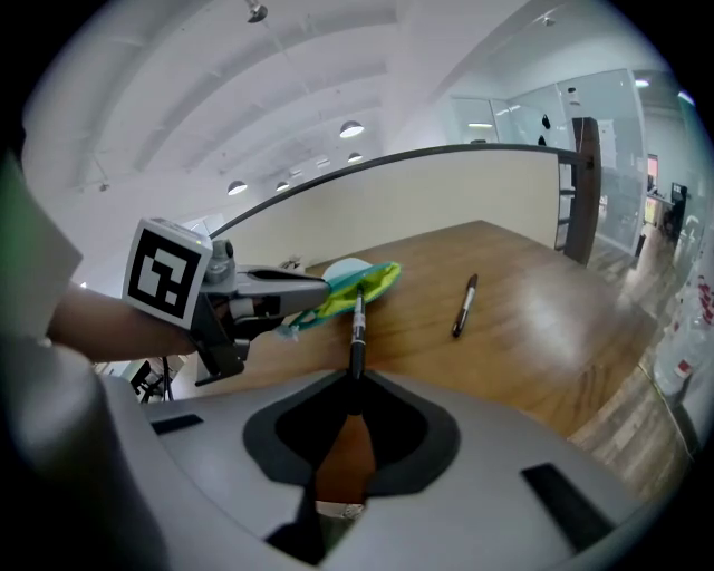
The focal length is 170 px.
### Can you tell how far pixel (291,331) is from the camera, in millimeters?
194 millimeters

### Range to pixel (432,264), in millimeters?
367 millimeters

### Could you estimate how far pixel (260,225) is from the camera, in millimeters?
541 millimeters

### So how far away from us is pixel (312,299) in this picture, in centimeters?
17.7 centimeters

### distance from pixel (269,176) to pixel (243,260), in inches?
192.5 inches

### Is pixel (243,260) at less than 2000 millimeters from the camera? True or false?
true

